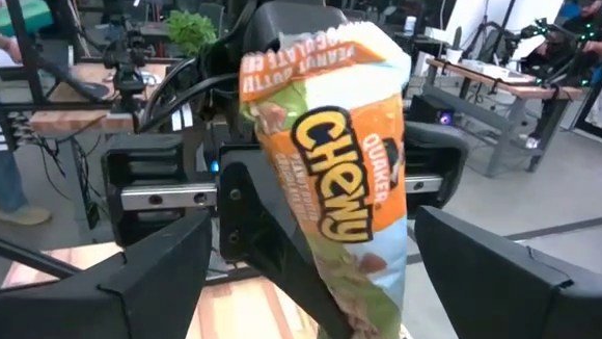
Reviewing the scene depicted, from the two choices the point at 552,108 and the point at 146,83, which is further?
the point at 552,108

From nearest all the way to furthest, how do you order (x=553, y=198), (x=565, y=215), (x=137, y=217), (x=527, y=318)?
(x=527, y=318) → (x=137, y=217) → (x=565, y=215) → (x=553, y=198)

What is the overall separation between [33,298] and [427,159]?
0.19 meters

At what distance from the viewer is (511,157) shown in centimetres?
339.3

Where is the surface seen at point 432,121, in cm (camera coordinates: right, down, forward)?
(131.5, -48.6, 342.5)

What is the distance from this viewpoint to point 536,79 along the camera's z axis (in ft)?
10.21

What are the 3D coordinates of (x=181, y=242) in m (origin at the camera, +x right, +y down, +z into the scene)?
(-0.028, 0.017, 0.079)

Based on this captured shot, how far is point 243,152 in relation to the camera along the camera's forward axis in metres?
0.15

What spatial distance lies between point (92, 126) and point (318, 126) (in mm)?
1638

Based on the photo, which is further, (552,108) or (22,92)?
(552,108)

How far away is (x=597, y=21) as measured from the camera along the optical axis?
3257 mm

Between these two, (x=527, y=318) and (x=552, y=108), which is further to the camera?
(x=552, y=108)

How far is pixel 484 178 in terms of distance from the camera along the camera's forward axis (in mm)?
3224

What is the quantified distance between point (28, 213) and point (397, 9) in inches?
176.29

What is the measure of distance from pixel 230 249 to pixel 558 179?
4.11 m

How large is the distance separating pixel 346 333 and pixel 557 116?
3.91 m

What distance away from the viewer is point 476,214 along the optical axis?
2651 millimetres

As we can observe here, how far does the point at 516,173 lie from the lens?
3388mm

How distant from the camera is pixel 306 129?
0.07m

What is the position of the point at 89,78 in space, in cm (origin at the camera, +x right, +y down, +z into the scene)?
(-115.9, -49.8, 180.0)

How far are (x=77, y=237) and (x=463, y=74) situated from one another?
345.5 cm

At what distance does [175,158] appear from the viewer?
5.91 inches

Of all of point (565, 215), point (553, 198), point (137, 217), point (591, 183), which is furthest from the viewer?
point (591, 183)
